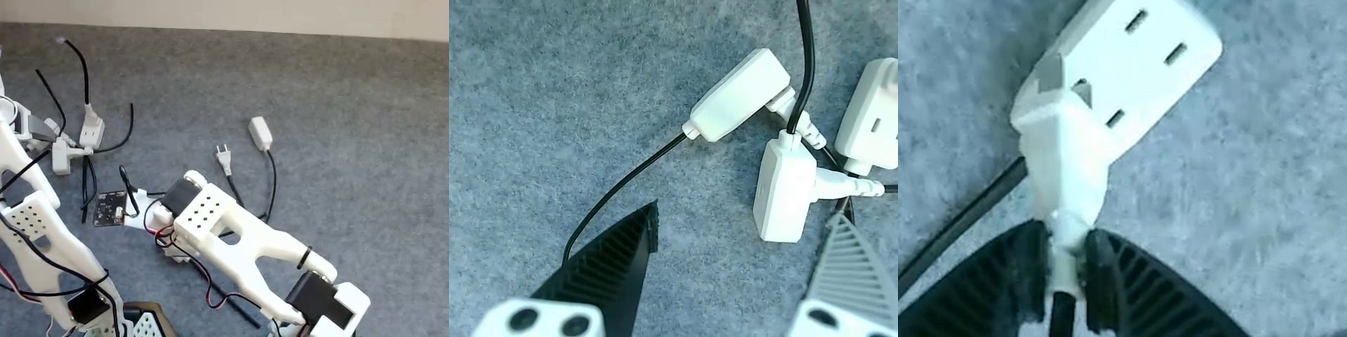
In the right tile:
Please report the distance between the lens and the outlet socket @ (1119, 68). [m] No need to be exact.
The camera is 0.14 metres from the outlet socket @ (1119, 68).

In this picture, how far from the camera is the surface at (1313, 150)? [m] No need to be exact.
I'd estimate 0.18 metres.

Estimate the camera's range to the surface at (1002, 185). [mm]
Around 175 millimetres.

